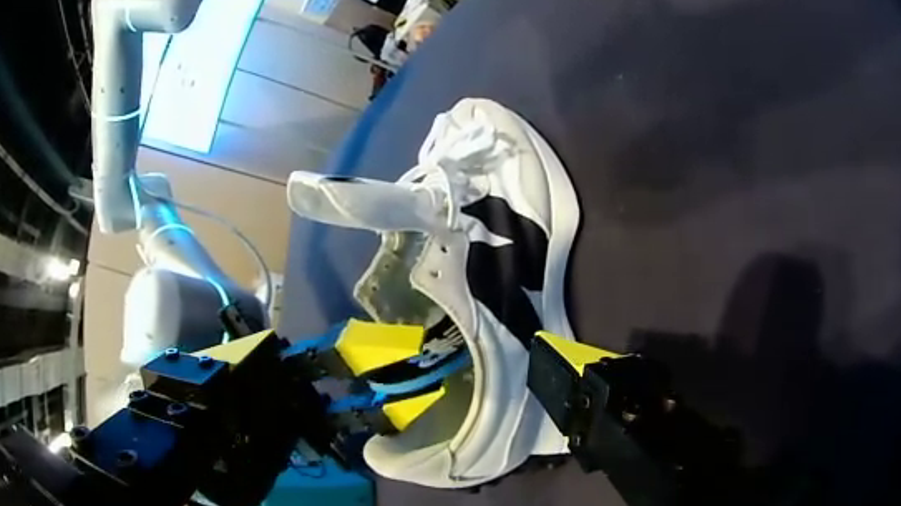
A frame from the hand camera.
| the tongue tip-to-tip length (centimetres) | 8 |
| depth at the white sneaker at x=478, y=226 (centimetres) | 19 |
